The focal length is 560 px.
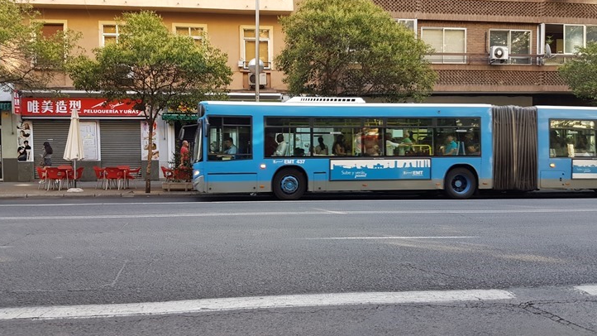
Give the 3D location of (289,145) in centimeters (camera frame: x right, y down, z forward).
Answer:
(-25, -66, 1621)

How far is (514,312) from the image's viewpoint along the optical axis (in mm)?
4996

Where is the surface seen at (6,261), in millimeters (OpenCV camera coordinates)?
(-3588, 1152, 6806)

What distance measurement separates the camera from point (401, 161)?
54.7 ft

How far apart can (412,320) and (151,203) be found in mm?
11111

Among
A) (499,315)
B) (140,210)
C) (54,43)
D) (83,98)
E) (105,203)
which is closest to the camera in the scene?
(499,315)

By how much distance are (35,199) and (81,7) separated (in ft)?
31.8

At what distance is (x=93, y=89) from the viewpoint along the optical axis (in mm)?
18600

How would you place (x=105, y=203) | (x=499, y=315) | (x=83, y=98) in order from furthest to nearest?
(x=83, y=98)
(x=105, y=203)
(x=499, y=315)

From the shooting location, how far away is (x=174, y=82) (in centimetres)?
1844

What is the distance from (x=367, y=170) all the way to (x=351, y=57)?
462 centimetres

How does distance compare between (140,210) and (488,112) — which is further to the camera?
(488,112)

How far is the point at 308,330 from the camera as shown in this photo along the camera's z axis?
4505mm

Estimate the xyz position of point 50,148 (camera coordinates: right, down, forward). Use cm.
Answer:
(-975, -76, 2175)

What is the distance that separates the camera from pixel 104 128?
23.8 meters

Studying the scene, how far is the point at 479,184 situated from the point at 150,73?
10944mm

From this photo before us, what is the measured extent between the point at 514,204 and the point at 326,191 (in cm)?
524

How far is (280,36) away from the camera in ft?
80.0

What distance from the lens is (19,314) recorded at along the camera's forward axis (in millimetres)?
4899

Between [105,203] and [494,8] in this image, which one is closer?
[105,203]

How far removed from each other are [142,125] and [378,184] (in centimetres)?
1185

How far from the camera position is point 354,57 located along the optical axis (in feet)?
62.3
